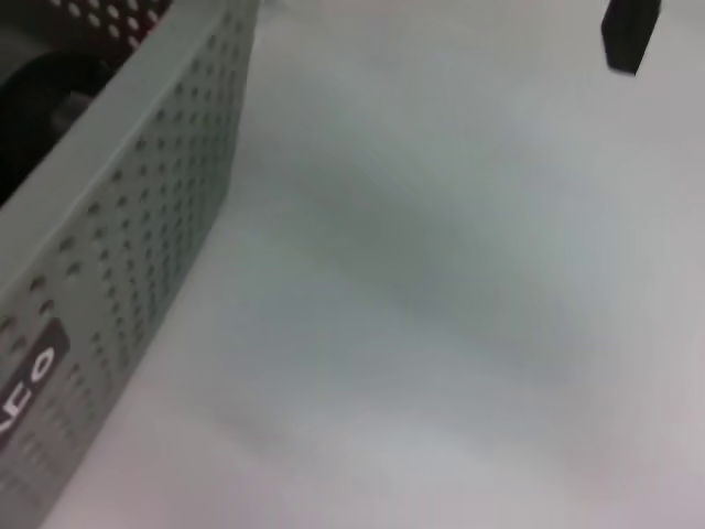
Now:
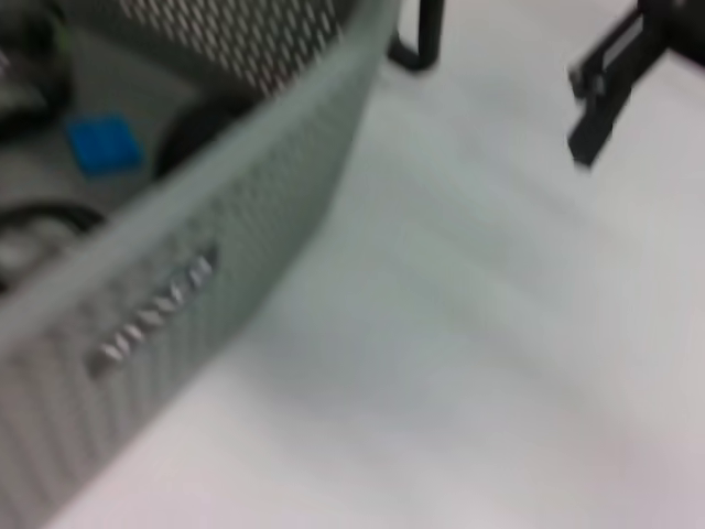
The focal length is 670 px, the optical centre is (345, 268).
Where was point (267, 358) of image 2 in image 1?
[183, 405]
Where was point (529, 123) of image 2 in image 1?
[454, 53]
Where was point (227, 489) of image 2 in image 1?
out of view
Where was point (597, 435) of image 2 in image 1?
[572, 422]
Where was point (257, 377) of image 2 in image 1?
[174, 432]
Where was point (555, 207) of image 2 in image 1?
[495, 154]
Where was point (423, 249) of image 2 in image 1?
[353, 230]
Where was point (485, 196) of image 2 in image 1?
[416, 152]
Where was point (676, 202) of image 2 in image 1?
[624, 126]
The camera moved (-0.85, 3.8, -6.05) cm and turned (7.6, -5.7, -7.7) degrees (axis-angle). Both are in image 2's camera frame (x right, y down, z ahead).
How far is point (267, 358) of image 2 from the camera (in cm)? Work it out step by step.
Match in image 1: (183, 405)
Lens distortion: small
Without the rotation = (183, 405) rotated by (-7.6, 5.7, 7.7) degrees = (225, 477)
Disparity in y = 477 - 358 = 119 px
Pixels from centre = 477 - 268 = 209 px
Depth = (focal length × move down - pixels from centre × move ahead) / disparity = (670 × 3.8 - 209 × (-6.05)) / 119 = (2546 - (-1264.45)) / 119 = 3810.45 / 119 = 32.0 cm
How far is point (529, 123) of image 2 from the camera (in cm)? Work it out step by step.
Match in image 1: (454, 53)
Lens distortion: small
Without the rotation = (454, 53) rotated by (-7.6, 5.7, 7.7) degrees = (541, 164)
Disparity in y = 164 - 123 = 41 px
Pixels from centre = 164 - 268 = -104 px
Depth = (focal length × move down - pixels from centre × move ahead) / disparity = (670 × 3.8 - (-104) × (-6.05)) / 41 = (2546 - 629.2) / 41 = 1916.8 / 41 = 46.8 cm
